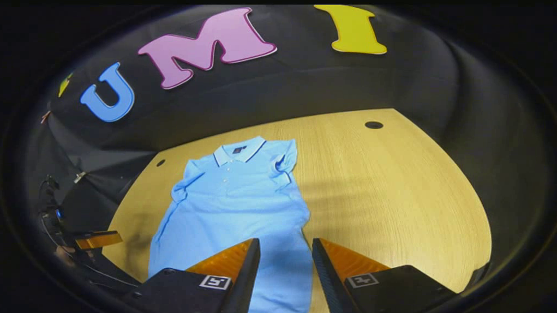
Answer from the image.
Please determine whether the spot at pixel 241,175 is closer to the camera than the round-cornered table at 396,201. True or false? False
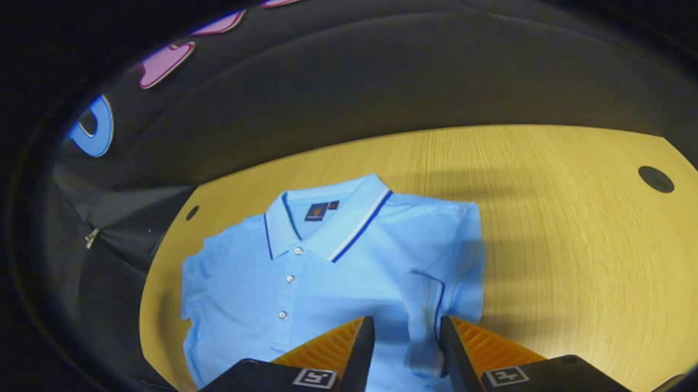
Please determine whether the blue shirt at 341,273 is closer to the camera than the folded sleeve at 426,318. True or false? False
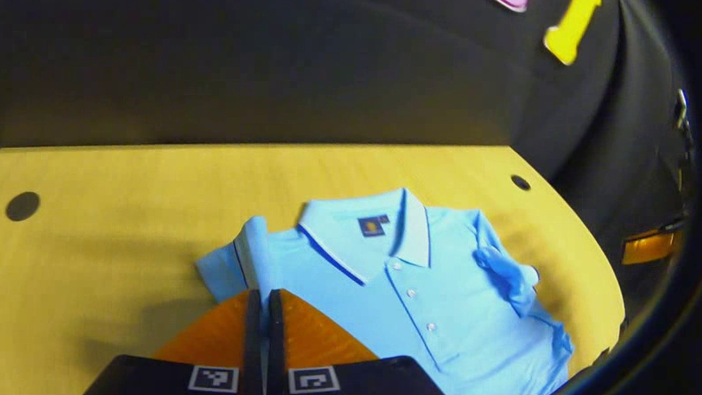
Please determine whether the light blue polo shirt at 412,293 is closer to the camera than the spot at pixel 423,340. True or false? False
